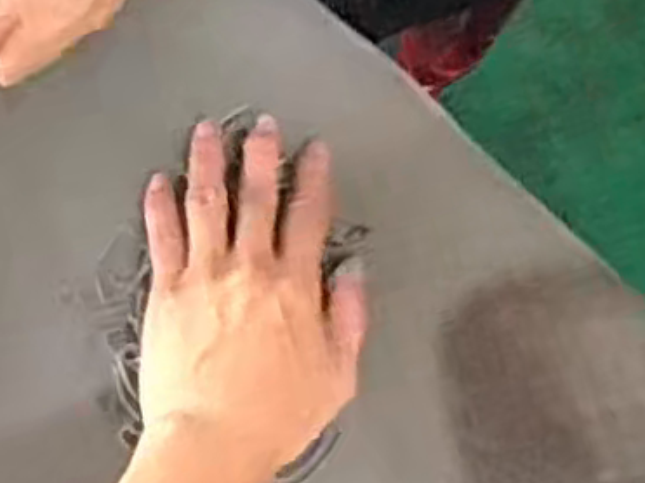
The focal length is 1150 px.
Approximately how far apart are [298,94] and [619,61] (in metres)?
0.79

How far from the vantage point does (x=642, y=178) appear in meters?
1.27

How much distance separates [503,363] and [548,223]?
70mm

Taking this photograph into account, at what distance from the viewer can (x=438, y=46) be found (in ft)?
3.37

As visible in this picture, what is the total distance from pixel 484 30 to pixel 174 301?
634 millimetres

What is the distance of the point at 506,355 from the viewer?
1.708 feet

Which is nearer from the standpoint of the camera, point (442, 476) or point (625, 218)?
point (442, 476)

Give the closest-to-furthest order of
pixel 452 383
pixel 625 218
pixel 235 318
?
pixel 235 318
pixel 452 383
pixel 625 218

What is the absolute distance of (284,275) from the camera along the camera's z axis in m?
0.47

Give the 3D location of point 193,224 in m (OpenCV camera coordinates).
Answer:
(-0.053, -0.007, 0.477)

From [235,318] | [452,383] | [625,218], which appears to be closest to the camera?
[235,318]

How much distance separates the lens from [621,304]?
1.745ft

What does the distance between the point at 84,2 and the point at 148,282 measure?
4.60 inches

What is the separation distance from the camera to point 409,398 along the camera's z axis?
49.4cm

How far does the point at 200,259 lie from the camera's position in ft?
1.53

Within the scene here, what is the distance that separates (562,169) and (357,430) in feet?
2.87

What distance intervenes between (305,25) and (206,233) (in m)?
0.14

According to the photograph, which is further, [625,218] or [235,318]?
[625,218]

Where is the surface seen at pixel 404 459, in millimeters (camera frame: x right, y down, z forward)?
(35, 93, 488)

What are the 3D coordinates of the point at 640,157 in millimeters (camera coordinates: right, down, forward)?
(346, -91, 1268)

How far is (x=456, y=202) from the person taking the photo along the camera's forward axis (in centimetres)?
52.5

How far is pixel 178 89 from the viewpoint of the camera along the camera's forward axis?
22.13 inches

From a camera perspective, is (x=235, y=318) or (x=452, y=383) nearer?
(x=235, y=318)
